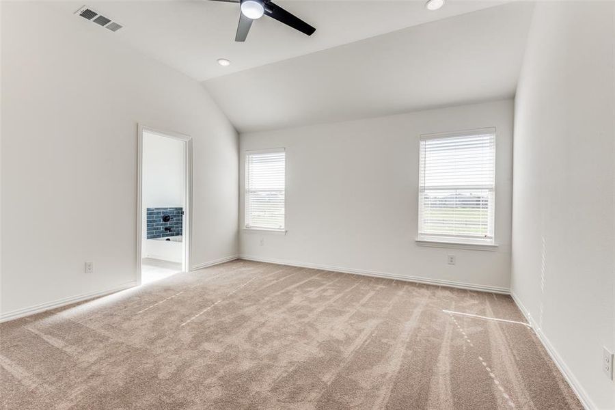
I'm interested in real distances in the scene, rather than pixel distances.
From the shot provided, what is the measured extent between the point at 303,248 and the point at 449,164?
8.61ft

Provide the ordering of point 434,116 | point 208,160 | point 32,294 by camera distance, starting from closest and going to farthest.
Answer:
point 32,294
point 434,116
point 208,160

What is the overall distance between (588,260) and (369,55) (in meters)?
2.91

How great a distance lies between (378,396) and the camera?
5.34ft

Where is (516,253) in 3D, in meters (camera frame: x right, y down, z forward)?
(2.39, 0.55, 3.25)

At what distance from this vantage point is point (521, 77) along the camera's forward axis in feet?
10.3

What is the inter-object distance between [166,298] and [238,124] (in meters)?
3.26

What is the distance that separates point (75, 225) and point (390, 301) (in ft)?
11.7

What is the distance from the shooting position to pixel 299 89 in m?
4.20

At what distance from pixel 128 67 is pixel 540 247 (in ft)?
15.8

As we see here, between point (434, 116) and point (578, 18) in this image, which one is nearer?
point (578, 18)

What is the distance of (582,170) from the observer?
169 cm

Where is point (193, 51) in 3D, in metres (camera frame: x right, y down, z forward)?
(-1.45, -1.95, 3.62)

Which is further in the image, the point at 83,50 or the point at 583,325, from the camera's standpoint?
the point at 83,50

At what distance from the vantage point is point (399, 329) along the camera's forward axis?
99.3 inches

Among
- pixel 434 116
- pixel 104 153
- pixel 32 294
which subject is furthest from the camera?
pixel 434 116

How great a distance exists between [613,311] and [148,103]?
15.4ft

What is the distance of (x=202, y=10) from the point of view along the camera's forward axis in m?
2.82

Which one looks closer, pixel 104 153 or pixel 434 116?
pixel 104 153

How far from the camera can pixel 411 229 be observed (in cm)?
407

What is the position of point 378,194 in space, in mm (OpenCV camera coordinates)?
(1081, -160, 4301)

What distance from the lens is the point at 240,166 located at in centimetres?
552

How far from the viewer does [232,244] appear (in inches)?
212
